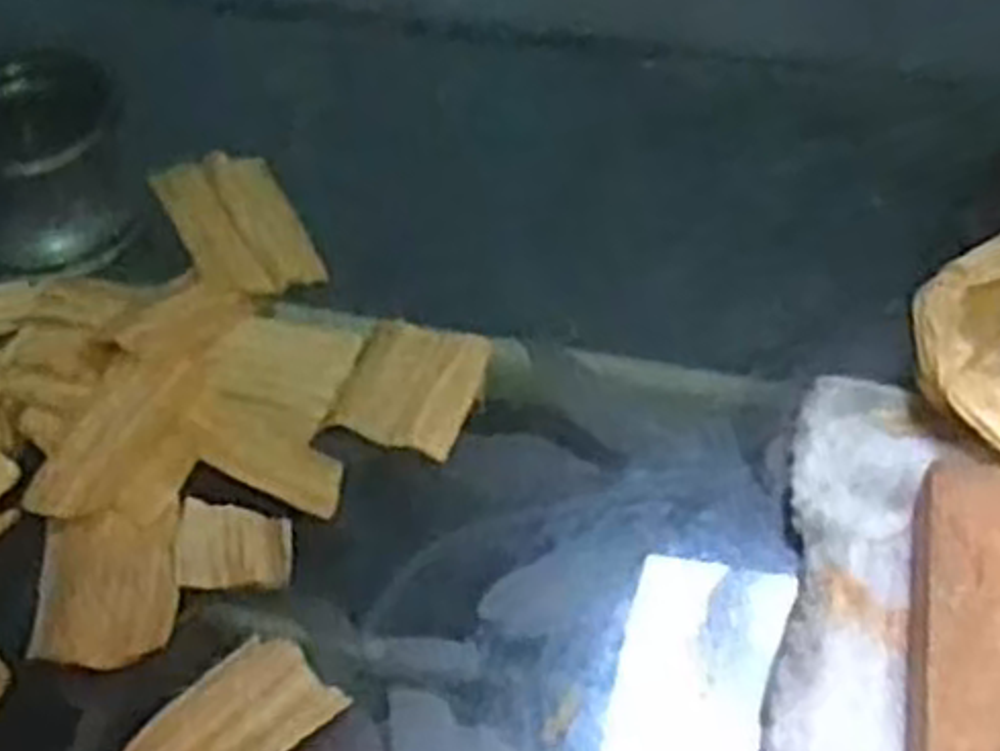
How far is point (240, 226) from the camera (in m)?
0.50
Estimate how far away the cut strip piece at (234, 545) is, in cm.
42.3
